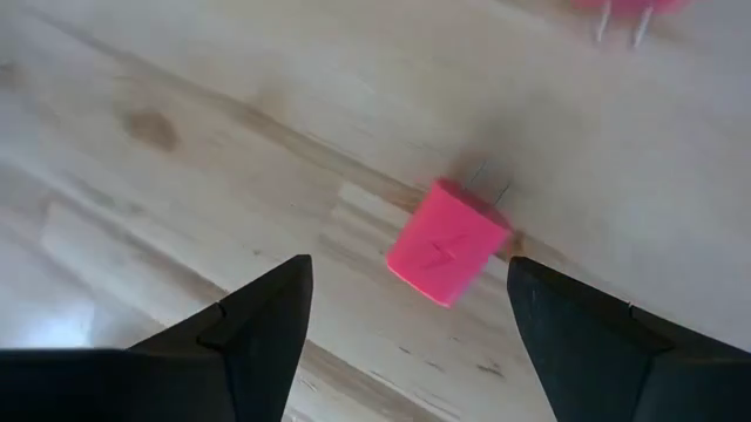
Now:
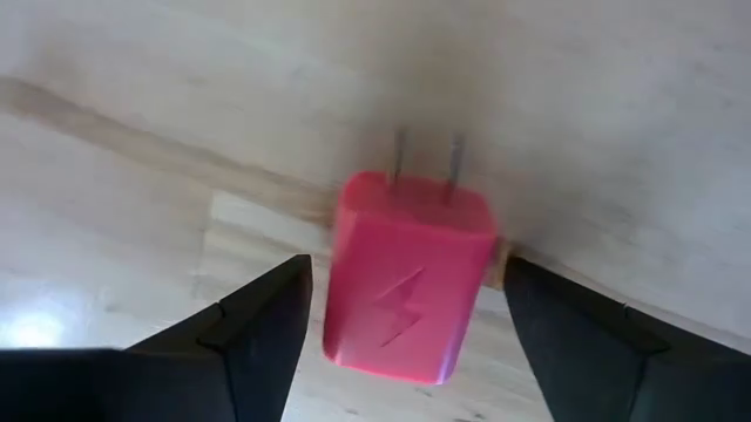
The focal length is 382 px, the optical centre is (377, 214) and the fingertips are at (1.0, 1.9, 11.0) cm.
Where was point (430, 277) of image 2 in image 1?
[467, 240]
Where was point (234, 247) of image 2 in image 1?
[349, 219]
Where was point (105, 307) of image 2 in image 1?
[251, 250]
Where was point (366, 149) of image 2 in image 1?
[449, 170]
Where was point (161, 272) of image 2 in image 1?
[296, 230]
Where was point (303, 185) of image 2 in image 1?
[403, 186]
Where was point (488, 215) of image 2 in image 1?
[508, 225]
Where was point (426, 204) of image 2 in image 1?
[476, 206]
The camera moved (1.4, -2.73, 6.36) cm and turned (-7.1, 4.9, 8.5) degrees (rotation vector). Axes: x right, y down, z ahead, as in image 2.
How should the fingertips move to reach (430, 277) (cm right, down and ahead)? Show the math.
Match in image 1: (467, 240)
Lens distortion: small
With the camera's turn undone = (467, 240) rotated by (7.1, -4.9, -8.5) degrees = (433, 182)
Shift in y = 182 - 277 = -95 px
Pixels from centre = 182 - 214 = -32 px
Depth = (focal length × move down - pixels from centre × move ahead) / shift = (382 × (-2.73) - (-32) × 6.36) / (-95) = (-1042.86 - (-203.52)) / (-95) = -839.34 / (-95) = 8.8 cm
Right of the camera = (x - centre x) × depth / focal length = (430 - 377) × 8.8 / 382 = 1.2 cm
Down from the camera = (y - centre y) × depth / focal length = (277 - 214) × 8.8 / 382 = 1.5 cm
Offset = (right, down, depth) - fingertips = (1.2, 1.5, 8.8) - (1.0, 1.9, 11.0) = (0.2, -0.4, -2.2) cm
If I closed now, would that point be between the fingertips? maybe
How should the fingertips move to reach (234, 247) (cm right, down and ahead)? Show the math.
Match in image 1: (349, 219)
Lens distortion: small
With the camera's turn undone = (349, 219) rotated by (7.1, -4.9, -8.5) degrees = (313, 178)
Shift in x = 313 - 234 = 79 px
Pixels from centre = 313 - 377 = -64 px
Depth = (focal length × move right - pixels from centre × move ahead) / shift = (382 × 1.4 - (-64) × 6.36) / 79 = (534.8 - (-407.04)) / 79 = 941.84 / 79 = 11.9 cm
Right of the camera = (x - centre x) × depth / focal length = (234 - 377) × 11.9 / 382 = -4.5 cm
Down from the camera = (y - centre y) × depth / focal length = (247 - 214) × 11.9 / 382 = 1.0 cm
Offset = (right, down, depth) - fingertips = (-4.5, 1.0, 11.9) - (1.0, 1.9, 11.0) = (-5.5, -0.9, 0.9) cm
If I closed now, would that point be between the fingertips? no
